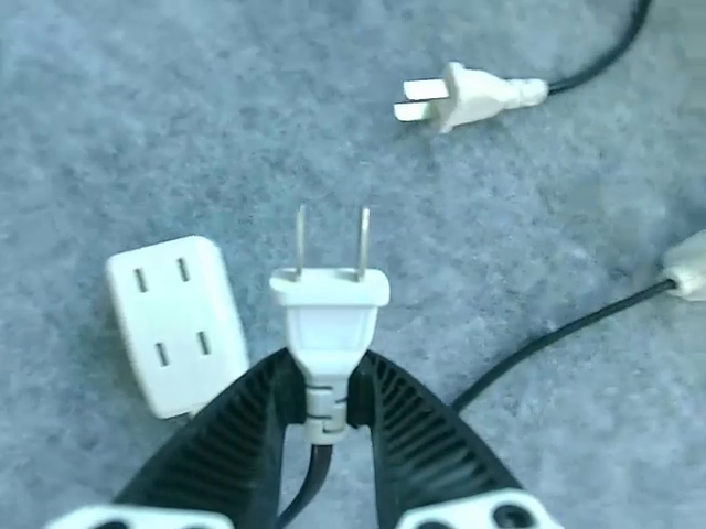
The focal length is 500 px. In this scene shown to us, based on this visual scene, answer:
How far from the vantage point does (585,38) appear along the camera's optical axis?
0.616 ft

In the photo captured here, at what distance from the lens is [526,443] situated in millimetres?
165

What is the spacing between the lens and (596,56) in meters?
0.187

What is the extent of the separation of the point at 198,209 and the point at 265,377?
0.076 m

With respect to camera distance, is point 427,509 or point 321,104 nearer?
point 427,509

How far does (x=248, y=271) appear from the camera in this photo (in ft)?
0.529

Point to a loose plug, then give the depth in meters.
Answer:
(462, 97), 0.159 meters

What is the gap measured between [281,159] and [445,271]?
67 mm

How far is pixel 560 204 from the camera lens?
6.98 inches

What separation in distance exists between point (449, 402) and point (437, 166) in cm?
8.0

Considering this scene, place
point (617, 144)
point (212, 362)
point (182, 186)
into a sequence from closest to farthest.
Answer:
point (212, 362) < point (182, 186) < point (617, 144)

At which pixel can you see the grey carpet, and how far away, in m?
(132, 110), 0.164 m

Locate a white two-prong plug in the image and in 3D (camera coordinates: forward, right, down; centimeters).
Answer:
(328, 299), at (10.1, -0.8, 0.7)

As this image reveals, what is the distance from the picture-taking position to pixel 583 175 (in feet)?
0.590

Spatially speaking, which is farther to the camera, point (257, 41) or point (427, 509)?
point (257, 41)

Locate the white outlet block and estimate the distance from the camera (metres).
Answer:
(175,321), 0.140 metres

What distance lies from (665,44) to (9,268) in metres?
0.244

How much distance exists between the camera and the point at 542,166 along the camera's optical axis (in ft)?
0.585

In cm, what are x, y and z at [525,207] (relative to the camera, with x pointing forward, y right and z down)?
(17.6, 5.7, -2.0)

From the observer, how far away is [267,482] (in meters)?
0.088

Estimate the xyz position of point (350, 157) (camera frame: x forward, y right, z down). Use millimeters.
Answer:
(170, -5, -37)

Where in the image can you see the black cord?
(312, 470)
